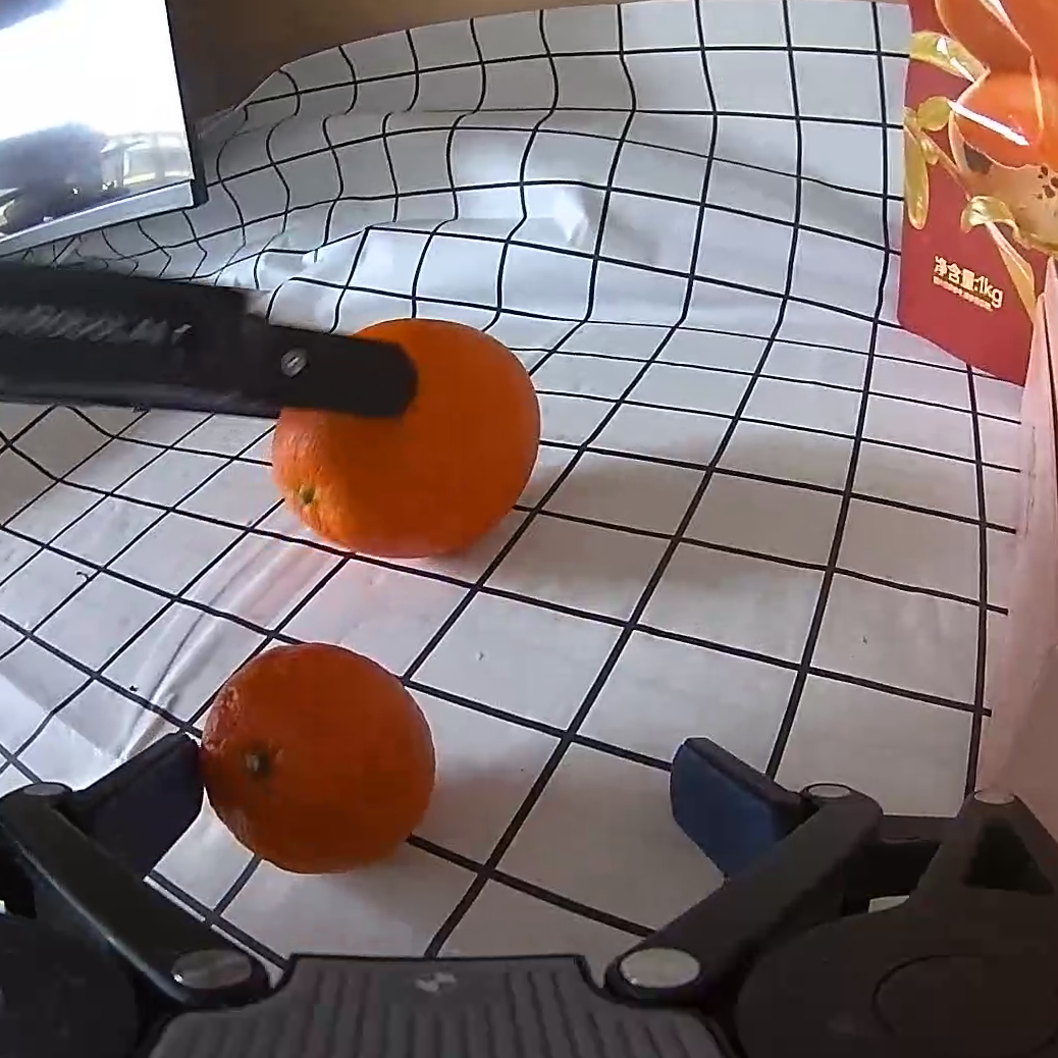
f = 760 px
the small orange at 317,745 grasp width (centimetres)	4.0
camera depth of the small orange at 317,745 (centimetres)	11.9
